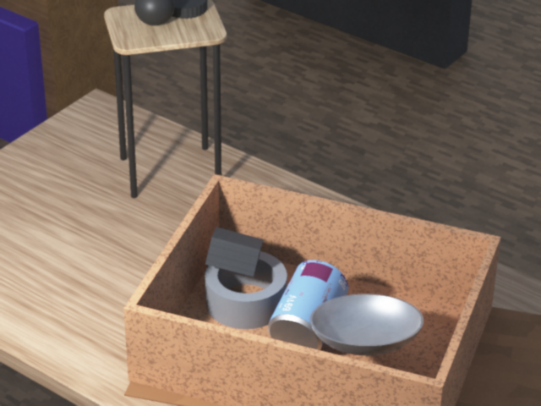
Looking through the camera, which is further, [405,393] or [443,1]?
[443,1]

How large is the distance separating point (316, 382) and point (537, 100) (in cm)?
200.9

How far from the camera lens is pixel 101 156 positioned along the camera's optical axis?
2.318m

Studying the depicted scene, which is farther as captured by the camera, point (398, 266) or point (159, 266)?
point (398, 266)

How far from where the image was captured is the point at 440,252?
2.002 metres

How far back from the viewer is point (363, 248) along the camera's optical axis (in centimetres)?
204.3

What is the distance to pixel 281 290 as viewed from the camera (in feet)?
6.535

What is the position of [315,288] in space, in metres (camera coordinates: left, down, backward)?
(-0.058, 0.109, -1.940)

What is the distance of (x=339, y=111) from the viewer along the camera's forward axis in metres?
3.623

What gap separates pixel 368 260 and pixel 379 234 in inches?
2.00

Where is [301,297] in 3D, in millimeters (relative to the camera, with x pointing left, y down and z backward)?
(-39, 120, -1928)

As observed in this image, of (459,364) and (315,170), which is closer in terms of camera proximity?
(459,364)

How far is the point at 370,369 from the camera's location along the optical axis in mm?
1765

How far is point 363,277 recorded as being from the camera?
81.59 inches

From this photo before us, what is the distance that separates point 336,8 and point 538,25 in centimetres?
53.7

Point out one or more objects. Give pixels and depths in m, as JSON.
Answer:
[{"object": "block", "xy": [234, 251], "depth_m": 1.990}]

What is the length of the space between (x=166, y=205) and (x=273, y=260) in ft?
0.834

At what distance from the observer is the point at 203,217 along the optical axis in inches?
80.09
